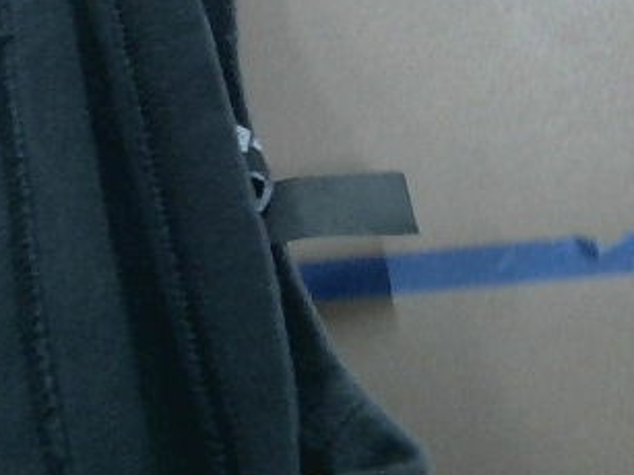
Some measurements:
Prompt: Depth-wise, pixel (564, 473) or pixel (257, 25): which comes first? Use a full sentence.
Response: Of pixel (564, 473) and pixel (257, 25), nearest the camera position is pixel (564, 473).

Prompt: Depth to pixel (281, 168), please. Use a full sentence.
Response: Seen from the camera, pixel (281, 168) lies at a depth of 239 millimeters.

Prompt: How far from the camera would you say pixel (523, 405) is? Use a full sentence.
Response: Relative to the camera, pixel (523, 405) sits at a depth of 218 millimeters.

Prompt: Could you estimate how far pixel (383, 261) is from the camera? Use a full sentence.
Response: Along the camera's viewing axis, pixel (383, 261) is 229 millimeters out.

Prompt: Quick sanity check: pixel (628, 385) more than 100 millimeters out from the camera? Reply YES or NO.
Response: YES

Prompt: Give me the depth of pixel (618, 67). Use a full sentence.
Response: The camera depth at pixel (618, 67) is 241 millimeters.

